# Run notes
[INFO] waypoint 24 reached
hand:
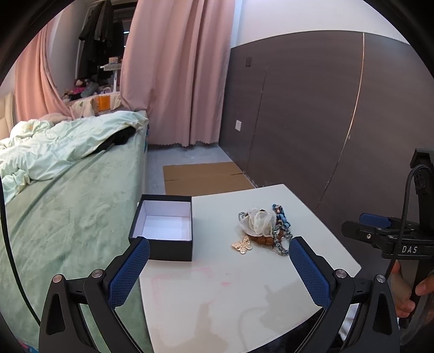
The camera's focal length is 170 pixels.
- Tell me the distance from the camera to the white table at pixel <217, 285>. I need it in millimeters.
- approx. 238 mm
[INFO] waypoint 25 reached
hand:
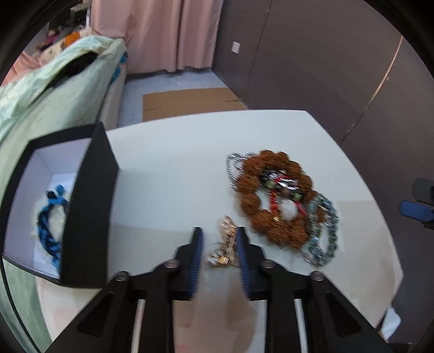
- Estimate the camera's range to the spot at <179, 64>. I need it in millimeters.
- approx. 1145 mm
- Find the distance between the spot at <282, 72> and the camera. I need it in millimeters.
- approx. 642 mm
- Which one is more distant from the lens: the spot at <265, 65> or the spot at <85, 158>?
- the spot at <265, 65>
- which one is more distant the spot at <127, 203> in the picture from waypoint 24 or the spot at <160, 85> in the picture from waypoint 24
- the spot at <160, 85> in the picture from waypoint 24
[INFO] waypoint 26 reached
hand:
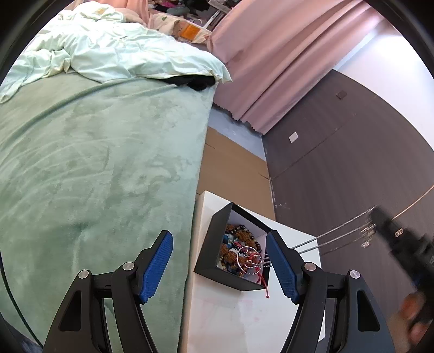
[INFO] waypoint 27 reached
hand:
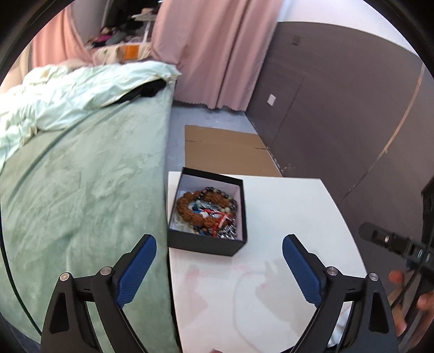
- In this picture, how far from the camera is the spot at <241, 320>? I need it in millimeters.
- approx. 179 mm
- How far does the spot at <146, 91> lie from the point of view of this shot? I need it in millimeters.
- approx. 552 mm
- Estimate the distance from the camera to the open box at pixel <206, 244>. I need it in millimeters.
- approx. 213 mm
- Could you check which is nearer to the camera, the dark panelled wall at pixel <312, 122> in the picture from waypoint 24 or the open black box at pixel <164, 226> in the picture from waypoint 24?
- the open black box
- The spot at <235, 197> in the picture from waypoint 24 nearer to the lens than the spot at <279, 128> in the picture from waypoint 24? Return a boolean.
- true
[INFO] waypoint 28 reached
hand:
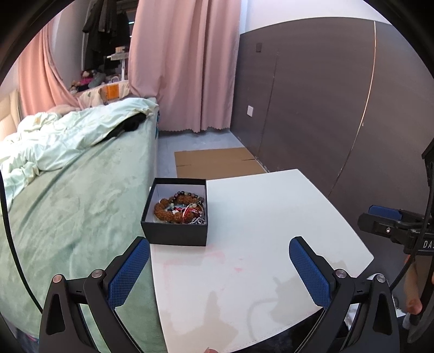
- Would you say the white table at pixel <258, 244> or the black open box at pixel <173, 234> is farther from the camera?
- the white table
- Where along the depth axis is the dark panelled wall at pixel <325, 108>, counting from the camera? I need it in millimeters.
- approx. 638 mm
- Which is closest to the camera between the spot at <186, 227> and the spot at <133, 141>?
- the spot at <186, 227>
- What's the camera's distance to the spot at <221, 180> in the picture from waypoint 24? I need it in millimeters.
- approx. 1318 mm
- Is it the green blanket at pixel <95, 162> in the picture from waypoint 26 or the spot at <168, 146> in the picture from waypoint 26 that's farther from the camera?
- the spot at <168, 146> in the picture from waypoint 26
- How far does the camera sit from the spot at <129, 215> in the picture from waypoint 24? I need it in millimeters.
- approx. 345 mm
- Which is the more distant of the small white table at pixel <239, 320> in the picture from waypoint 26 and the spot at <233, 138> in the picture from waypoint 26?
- the spot at <233, 138> in the picture from waypoint 26
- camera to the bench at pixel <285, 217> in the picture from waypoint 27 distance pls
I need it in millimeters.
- approx. 327 mm
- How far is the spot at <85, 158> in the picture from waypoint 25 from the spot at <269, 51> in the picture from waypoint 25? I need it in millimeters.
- approx. 991 mm
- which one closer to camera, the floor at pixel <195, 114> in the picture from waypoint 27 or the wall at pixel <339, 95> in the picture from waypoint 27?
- the wall
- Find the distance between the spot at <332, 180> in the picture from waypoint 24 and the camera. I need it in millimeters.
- approx. 655 mm
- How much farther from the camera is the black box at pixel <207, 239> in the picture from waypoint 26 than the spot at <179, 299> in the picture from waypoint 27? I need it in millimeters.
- 74 mm
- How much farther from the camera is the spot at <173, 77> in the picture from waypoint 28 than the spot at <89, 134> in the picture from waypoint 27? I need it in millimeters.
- 895 mm
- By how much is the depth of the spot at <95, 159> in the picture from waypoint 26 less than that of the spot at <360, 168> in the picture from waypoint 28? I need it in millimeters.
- 303 mm
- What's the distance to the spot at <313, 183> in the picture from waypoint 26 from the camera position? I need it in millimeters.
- approx. 980 mm
